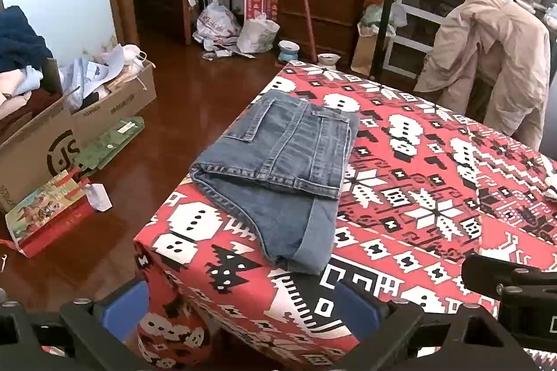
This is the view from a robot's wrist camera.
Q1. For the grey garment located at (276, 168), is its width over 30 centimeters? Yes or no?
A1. no

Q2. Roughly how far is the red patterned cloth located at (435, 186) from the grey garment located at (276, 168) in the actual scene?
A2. 26.0 centimeters

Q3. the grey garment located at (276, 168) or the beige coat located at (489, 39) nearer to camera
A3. the grey garment

